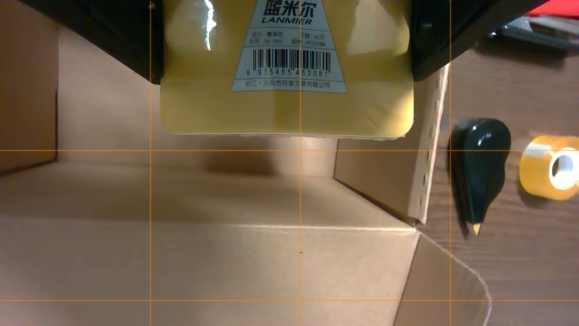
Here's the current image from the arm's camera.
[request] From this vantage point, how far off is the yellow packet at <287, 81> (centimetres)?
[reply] ~8 cm
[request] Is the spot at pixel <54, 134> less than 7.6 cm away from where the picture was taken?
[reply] Nope
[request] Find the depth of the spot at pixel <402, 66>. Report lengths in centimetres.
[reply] ~8 cm
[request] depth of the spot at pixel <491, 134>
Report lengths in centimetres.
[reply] ~23 cm
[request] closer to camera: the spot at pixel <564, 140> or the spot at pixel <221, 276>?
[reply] The spot at pixel <221, 276>
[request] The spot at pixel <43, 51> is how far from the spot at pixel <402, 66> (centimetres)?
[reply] ~18 cm
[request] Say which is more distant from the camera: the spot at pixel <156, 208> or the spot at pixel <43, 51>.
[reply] The spot at pixel <43, 51>
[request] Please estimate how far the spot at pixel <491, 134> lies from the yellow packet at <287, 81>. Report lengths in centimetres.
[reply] ~22 cm
